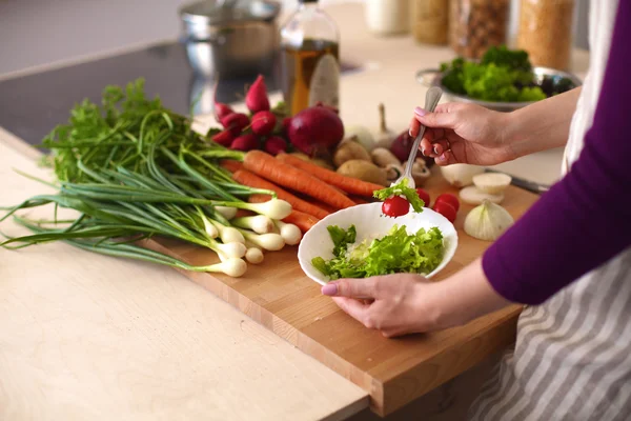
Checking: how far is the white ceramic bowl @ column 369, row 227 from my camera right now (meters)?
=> Around 1.406 meters.
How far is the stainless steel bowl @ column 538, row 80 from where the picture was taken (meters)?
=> 1.804 meters, roughly.
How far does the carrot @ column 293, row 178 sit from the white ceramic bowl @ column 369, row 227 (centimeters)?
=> Around 14.2 centimeters.
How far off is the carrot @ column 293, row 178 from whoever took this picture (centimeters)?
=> I'd estimate 149.4 centimeters.
